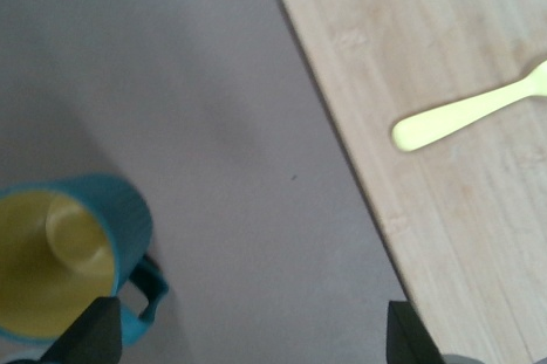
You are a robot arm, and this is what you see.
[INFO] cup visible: yes
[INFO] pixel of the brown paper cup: not visible
